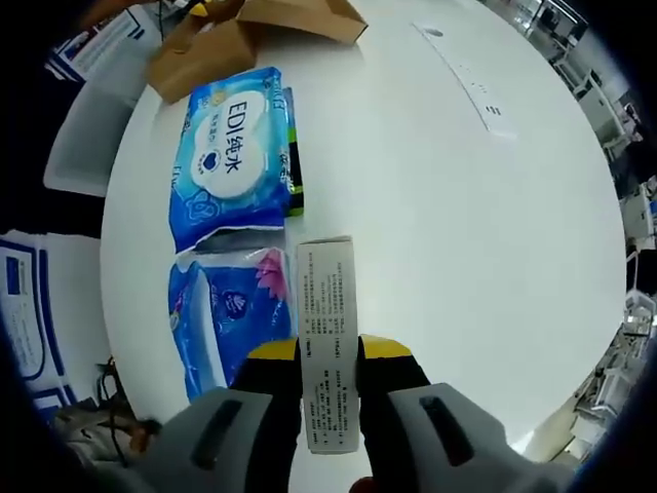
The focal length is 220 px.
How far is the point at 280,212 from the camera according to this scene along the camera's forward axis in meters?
0.143

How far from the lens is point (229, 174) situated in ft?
0.491

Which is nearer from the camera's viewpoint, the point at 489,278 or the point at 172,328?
the point at 172,328

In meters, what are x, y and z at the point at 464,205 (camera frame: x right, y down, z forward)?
(0.124, -0.033, 0.168)

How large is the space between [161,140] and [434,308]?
0.377 metres

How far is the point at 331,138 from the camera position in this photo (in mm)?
185

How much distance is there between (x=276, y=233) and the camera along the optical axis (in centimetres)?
17.5

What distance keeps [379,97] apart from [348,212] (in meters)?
0.138

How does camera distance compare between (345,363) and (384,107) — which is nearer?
(345,363)

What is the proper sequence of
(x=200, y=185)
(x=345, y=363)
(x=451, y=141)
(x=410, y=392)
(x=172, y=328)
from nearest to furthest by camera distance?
1. (x=410, y=392)
2. (x=345, y=363)
3. (x=172, y=328)
4. (x=200, y=185)
5. (x=451, y=141)

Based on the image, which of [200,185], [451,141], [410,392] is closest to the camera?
[410,392]

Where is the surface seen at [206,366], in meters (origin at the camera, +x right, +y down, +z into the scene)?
(-0.079, 0.080, 0.107)

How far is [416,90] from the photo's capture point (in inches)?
7.46

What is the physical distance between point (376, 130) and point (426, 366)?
21.9 centimetres

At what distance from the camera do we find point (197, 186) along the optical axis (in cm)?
15.2

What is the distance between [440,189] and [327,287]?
0.142 metres

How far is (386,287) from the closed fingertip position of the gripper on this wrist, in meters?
0.053

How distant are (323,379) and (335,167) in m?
0.159

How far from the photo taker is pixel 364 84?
0.194m

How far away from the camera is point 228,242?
176 mm

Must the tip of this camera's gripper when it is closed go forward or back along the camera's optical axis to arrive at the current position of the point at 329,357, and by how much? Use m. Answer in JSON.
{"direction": "back", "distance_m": 0.038}

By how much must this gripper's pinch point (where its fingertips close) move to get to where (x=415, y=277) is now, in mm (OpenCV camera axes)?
(58, -27, 35)

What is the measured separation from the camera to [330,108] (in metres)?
0.191

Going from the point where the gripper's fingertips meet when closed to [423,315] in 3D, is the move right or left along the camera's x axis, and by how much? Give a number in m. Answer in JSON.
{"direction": "right", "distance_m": 0.066}

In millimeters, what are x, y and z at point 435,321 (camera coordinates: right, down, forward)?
(89, 66, 155)

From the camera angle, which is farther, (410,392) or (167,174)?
(167,174)

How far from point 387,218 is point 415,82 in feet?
0.598
